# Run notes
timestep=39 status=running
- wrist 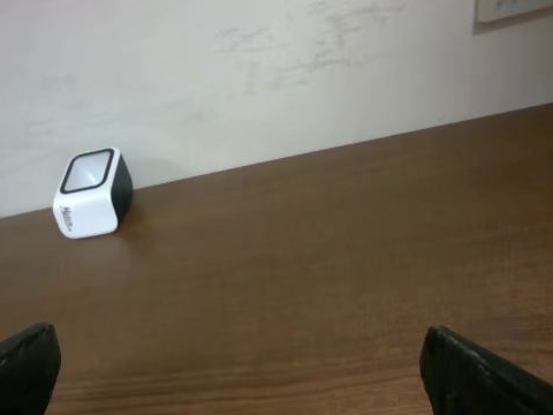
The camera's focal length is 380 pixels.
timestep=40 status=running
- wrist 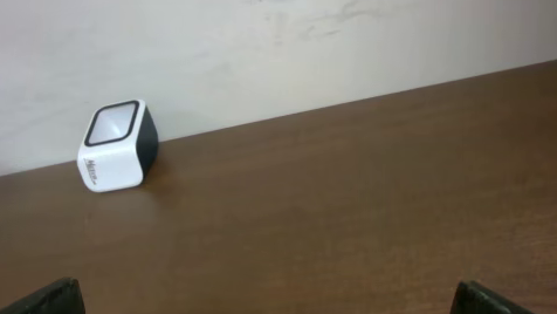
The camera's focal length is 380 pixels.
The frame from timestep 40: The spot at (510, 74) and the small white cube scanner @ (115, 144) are 23.0 in apart.
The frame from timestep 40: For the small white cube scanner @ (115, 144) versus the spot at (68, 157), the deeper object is the spot at (68, 157).
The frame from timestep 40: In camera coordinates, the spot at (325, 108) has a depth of 24.3 in.
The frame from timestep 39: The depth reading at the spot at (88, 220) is 19.7 in.
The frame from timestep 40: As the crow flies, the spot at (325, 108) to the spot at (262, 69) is 4.7 in.
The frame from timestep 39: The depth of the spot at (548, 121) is 22.0 in.
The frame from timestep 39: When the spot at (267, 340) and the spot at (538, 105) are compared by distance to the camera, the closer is the spot at (267, 340).
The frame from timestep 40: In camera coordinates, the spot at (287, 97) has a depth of 24.2 in.
